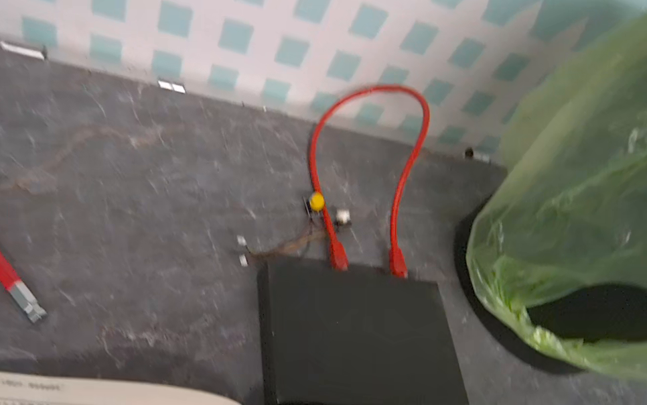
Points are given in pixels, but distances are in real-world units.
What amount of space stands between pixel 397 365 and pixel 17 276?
27.9 cm

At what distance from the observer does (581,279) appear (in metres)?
0.33

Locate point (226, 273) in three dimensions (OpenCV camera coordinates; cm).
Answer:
(-8.0, 5.4, 35.1)

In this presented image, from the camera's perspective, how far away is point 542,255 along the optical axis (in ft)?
1.11

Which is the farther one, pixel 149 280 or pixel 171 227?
pixel 171 227

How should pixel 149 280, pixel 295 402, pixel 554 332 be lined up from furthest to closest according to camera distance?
pixel 554 332 > pixel 149 280 > pixel 295 402

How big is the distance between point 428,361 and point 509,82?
0.34 metres

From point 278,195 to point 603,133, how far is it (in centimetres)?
23.9

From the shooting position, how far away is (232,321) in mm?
332

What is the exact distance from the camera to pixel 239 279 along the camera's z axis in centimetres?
35.4

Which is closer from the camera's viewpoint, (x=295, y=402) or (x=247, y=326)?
(x=295, y=402)

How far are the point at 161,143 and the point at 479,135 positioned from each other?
0.41 metres

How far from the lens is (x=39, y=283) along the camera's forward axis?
11.02 inches

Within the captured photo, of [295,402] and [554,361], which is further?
[554,361]

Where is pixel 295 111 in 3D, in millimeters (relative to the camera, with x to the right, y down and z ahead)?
(-37, -96, 536)

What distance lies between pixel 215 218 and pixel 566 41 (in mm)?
410

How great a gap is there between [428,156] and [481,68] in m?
0.10

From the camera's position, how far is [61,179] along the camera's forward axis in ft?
1.08

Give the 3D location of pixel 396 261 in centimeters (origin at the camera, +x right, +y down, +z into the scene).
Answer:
(6.2, 5.1, 42.0)

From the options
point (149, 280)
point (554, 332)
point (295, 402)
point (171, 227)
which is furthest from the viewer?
point (554, 332)

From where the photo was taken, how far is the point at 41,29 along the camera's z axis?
403 millimetres

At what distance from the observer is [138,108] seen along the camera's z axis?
402mm

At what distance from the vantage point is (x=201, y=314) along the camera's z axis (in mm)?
322
